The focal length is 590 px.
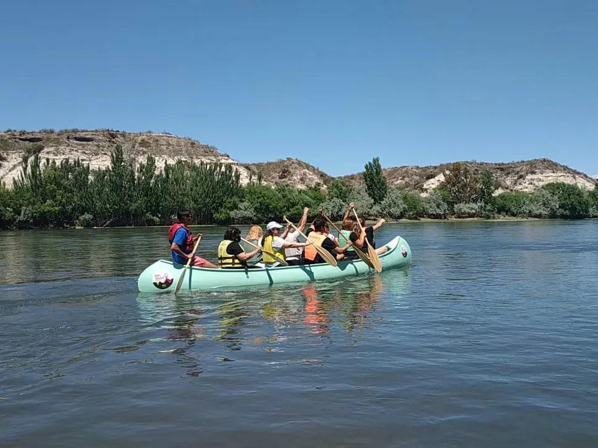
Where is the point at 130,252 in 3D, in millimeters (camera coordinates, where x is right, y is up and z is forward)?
(-8248, -1405, 29077)

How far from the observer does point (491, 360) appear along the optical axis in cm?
791

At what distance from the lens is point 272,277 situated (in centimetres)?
1522

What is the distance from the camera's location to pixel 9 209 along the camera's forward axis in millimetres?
64174

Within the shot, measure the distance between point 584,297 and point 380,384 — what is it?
867 cm

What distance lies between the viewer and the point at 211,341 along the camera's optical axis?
938cm

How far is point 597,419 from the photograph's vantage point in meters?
5.72

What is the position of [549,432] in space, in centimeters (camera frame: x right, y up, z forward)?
(237, -198, 543)

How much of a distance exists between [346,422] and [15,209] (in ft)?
219

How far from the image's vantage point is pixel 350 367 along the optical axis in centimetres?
772

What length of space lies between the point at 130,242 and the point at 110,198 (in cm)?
3016

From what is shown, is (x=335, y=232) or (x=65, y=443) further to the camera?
(x=335, y=232)

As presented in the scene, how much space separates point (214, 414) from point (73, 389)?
204cm

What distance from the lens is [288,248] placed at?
16.3 metres

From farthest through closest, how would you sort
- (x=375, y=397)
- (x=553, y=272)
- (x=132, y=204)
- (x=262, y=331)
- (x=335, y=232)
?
1. (x=132, y=204)
2. (x=335, y=232)
3. (x=553, y=272)
4. (x=262, y=331)
5. (x=375, y=397)

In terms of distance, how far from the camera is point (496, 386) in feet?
22.2

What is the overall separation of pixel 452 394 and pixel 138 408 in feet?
11.3

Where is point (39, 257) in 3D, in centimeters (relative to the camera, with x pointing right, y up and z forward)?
(-1153, -147, 2666)

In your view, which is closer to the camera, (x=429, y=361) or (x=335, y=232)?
(x=429, y=361)

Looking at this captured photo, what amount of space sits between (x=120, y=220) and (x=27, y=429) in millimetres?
66095

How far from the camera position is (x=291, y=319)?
36.2ft

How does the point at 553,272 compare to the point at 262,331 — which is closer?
the point at 262,331

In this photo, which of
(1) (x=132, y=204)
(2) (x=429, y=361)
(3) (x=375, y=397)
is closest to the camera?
(3) (x=375, y=397)
